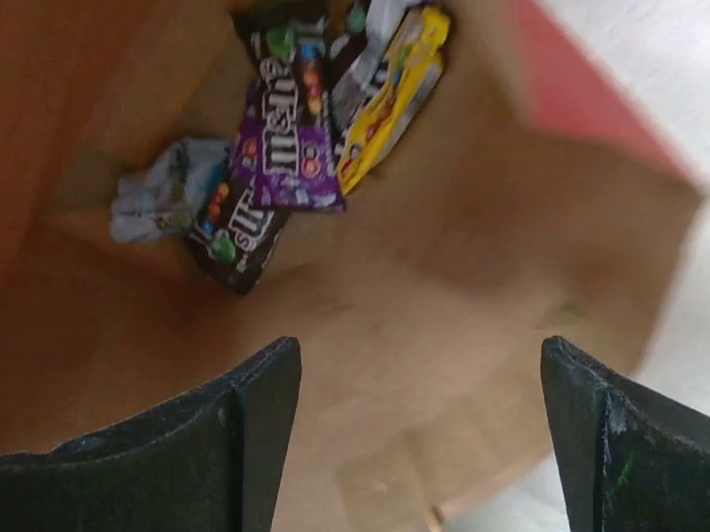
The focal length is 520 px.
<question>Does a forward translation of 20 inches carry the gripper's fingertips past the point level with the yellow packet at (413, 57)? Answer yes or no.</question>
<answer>yes</answer>
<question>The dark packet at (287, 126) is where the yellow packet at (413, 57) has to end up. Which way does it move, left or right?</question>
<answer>left</answer>
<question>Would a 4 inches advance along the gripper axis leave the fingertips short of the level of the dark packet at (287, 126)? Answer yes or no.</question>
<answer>yes</answer>
